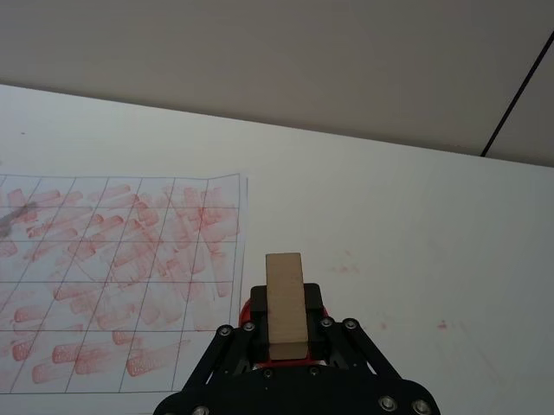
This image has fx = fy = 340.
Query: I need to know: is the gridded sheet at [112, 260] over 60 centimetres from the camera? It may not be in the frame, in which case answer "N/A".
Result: No.
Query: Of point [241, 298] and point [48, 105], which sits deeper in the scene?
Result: Point [48, 105].
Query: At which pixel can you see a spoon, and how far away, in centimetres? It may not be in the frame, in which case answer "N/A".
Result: N/A
